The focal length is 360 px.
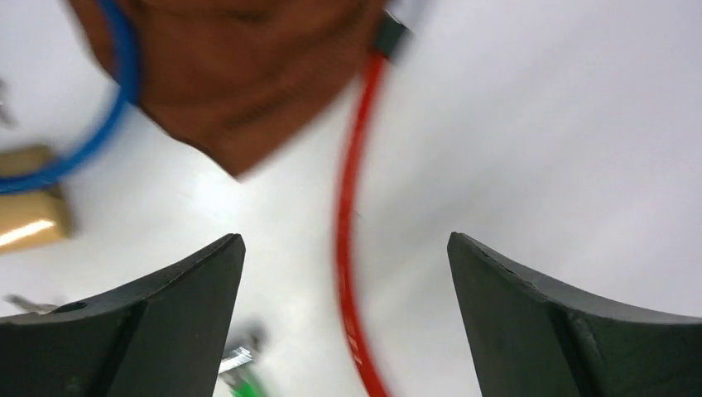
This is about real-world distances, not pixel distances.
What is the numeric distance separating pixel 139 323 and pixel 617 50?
12.57 inches

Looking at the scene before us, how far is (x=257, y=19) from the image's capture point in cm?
23.1

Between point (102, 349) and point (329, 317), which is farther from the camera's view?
point (329, 317)

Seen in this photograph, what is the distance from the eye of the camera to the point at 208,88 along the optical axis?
0.243 meters

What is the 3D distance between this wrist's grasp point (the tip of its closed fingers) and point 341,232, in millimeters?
106

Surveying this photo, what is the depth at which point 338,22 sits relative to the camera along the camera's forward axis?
232 millimetres

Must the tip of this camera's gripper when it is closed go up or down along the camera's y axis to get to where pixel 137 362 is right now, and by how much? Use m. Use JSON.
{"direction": "down", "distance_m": 0.018}

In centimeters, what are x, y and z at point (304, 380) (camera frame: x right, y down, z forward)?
(-3.3, 13.4, 26.3)

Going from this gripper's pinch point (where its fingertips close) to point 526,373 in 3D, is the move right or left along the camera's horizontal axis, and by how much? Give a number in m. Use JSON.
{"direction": "right", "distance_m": 0.044}

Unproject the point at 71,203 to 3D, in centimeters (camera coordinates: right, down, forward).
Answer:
(-19.7, 0.2, 25.2)

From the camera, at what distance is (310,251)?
0.257m

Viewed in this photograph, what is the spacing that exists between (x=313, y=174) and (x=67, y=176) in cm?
17.5

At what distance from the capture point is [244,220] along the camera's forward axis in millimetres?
255

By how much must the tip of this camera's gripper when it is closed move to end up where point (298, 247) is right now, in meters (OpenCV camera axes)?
(-0.035, 0.018, 0.107)

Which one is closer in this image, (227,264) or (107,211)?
(227,264)

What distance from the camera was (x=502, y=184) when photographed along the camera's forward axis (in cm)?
25.5

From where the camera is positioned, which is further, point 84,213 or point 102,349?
point 84,213

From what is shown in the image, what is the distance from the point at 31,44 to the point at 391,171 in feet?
0.868

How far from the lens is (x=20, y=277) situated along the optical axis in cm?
25.7

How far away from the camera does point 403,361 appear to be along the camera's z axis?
0.262 metres

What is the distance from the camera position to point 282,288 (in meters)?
0.258

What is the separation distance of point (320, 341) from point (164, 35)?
24.0 centimetres

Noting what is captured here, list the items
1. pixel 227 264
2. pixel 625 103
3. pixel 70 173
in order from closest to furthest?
pixel 227 264 → pixel 70 173 → pixel 625 103

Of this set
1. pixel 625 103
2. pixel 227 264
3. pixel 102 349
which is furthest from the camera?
pixel 625 103

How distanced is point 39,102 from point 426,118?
272mm

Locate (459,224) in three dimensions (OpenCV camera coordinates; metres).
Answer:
(0.079, 0.018, 0.256)

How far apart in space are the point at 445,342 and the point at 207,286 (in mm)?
205
